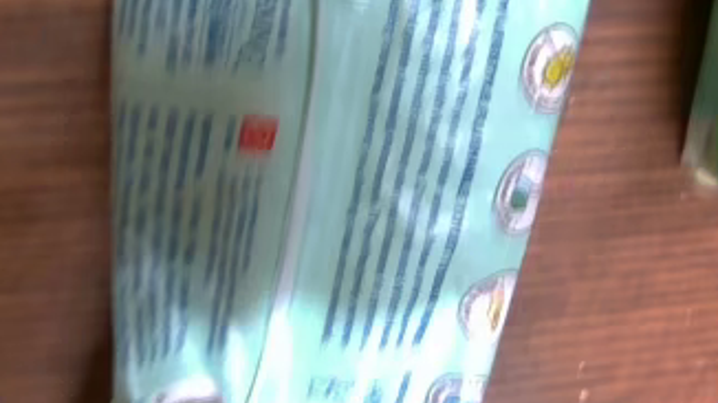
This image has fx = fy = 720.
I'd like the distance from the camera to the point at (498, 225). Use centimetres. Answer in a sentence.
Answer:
The camera is 11.2 cm from the point at (498, 225).
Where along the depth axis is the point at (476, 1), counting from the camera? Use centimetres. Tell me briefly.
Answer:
10.2 cm from the camera.
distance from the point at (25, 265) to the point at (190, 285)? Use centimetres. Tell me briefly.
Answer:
About 4.3 cm, straight-line.
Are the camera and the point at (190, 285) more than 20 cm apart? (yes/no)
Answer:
No
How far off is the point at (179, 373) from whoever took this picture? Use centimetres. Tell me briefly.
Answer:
11.2 cm or so.
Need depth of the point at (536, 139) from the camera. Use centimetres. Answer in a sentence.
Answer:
It's roughly 10.9 cm from the lens.
